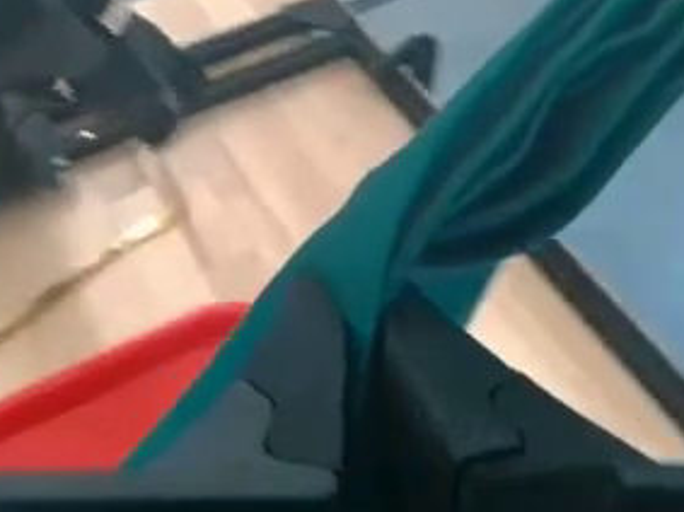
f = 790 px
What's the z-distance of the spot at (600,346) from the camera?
623 millimetres
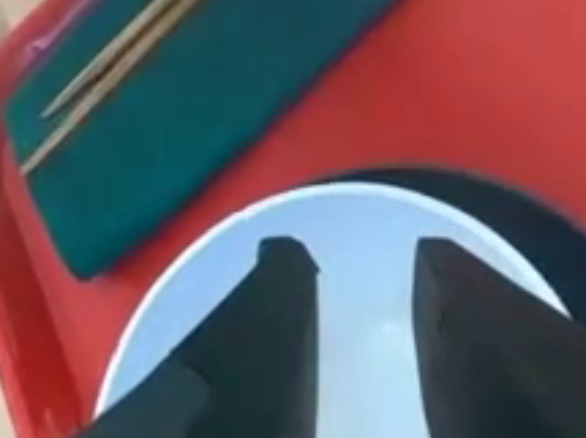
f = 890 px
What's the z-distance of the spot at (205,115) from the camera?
383 millimetres
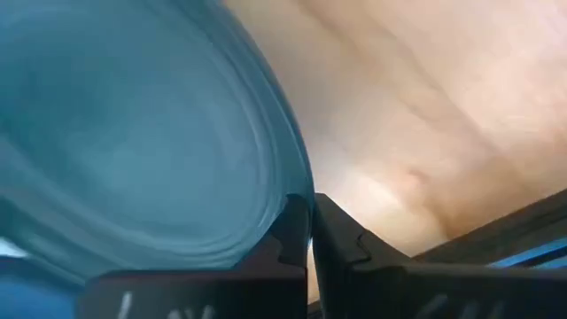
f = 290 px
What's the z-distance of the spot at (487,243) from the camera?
142 millimetres
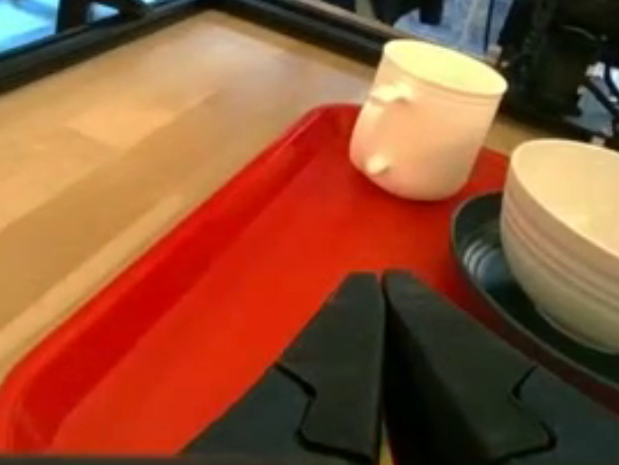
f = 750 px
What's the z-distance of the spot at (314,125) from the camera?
557 millimetres
